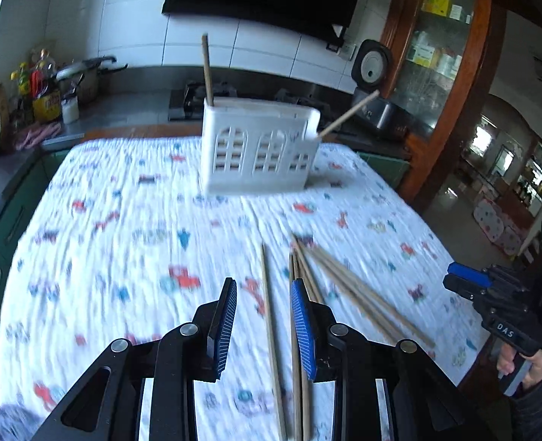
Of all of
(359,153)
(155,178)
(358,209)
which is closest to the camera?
(155,178)

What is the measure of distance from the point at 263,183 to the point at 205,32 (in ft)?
3.087

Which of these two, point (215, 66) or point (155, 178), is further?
point (215, 66)

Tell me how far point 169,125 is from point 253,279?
0.512 meters

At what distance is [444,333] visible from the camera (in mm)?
255

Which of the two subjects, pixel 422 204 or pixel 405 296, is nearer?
pixel 405 296

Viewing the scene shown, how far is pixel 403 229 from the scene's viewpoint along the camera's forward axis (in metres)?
0.429

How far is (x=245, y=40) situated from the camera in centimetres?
87.9

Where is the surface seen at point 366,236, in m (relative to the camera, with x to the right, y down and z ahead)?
(0.165, 0.026, 0.380)

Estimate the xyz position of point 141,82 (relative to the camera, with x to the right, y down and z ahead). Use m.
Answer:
(-0.589, -0.642, 0.819)

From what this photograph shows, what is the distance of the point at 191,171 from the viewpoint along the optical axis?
15.99 inches

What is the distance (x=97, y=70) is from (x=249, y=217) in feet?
3.099

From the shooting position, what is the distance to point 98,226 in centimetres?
26.5

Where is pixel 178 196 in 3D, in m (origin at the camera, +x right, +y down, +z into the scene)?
(-0.146, -0.040, 0.352)

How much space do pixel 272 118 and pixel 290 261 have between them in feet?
0.643

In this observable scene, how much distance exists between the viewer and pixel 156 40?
2.383ft

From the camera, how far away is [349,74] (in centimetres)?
116.3

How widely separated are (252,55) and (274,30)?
0.178 metres

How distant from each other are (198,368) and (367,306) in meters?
0.264

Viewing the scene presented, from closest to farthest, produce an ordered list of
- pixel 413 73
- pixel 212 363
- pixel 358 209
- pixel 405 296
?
1. pixel 212 363
2. pixel 405 296
3. pixel 358 209
4. pixel 413 73

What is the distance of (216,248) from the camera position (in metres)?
0.290

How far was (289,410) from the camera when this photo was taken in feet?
0.541

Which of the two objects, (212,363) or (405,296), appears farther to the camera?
(405,296)
